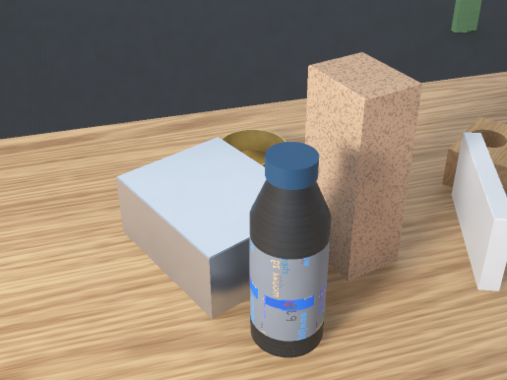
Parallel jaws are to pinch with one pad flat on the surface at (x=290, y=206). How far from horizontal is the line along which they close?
roughly 22°

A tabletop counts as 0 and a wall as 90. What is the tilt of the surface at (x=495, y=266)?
roughly 90°

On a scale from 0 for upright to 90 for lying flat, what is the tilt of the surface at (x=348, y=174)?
roughly 0°

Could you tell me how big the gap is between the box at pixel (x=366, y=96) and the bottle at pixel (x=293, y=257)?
roughly 4.0 centimeters

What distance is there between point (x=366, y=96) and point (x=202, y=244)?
roughly 14.1 centimeters

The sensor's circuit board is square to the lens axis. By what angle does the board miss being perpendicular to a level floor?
roughly 35°

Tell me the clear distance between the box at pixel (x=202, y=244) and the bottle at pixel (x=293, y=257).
roughly 1.3 centimeters

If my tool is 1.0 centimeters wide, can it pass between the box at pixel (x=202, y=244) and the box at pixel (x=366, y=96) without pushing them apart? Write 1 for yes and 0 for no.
0

